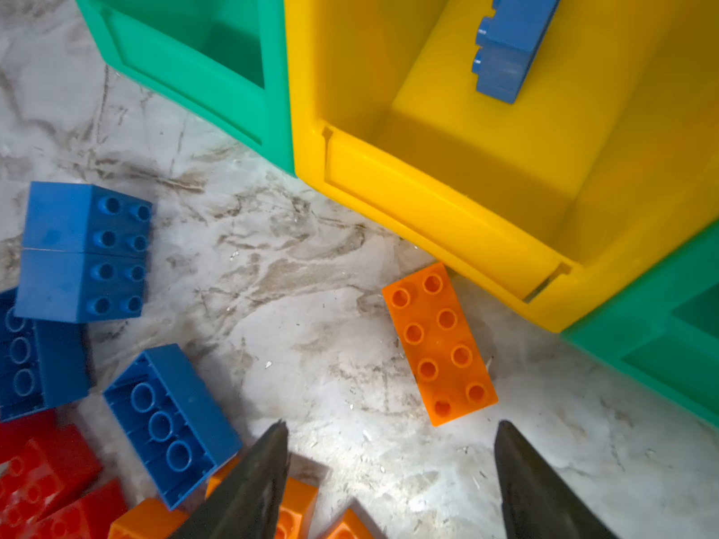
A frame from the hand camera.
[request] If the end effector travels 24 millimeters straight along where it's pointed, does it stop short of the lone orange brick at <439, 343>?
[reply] yes
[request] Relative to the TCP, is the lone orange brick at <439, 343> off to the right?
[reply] yes
